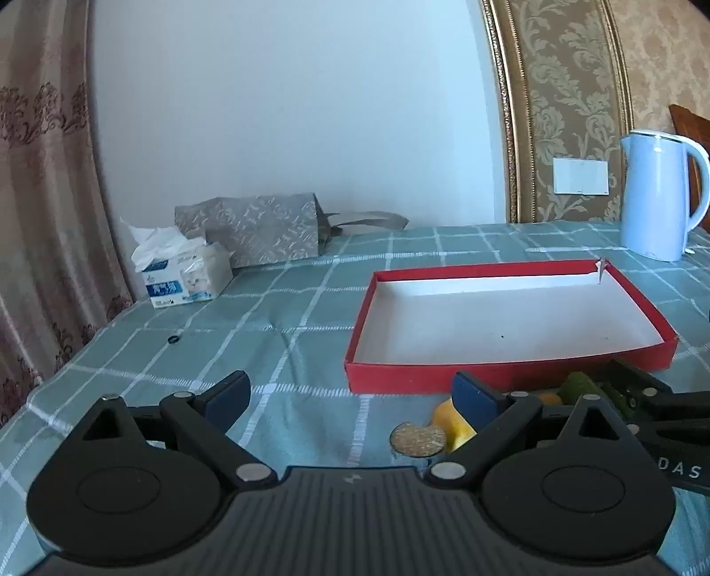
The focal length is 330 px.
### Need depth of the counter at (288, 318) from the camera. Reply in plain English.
The distance from the camera to the counter at (288, 318) is 0.408 meters.

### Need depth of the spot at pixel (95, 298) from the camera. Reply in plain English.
The distance from the camera to the spot at pixel (95, 298) is 0.846 meters.

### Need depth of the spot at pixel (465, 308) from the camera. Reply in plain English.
The distance from the camera to the spot at pixel (465, 308) is 0.362 meters.

